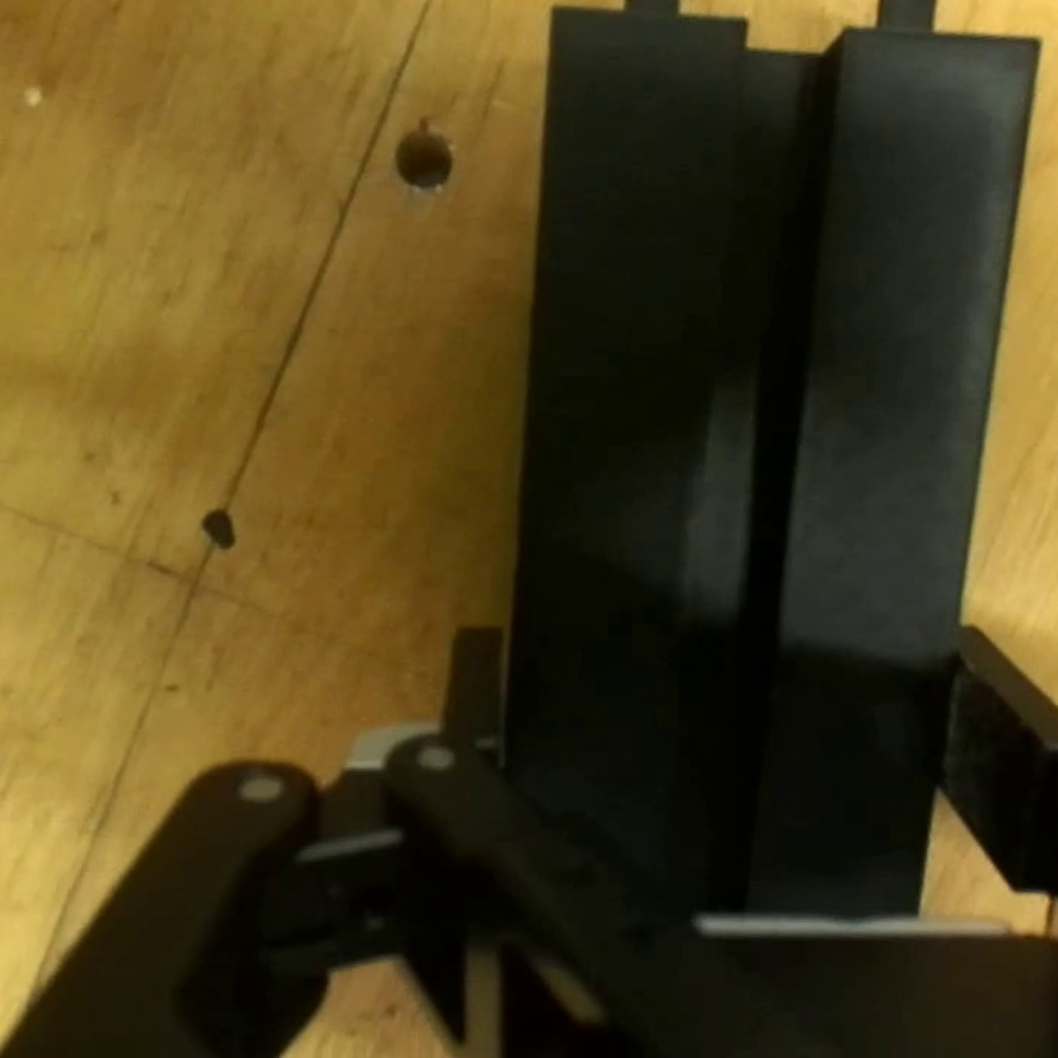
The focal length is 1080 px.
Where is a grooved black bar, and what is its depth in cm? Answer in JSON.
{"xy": [929, 112], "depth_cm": 13.9}
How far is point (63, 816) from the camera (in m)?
0.185
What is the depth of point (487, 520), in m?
0.182
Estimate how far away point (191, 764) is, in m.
0.184
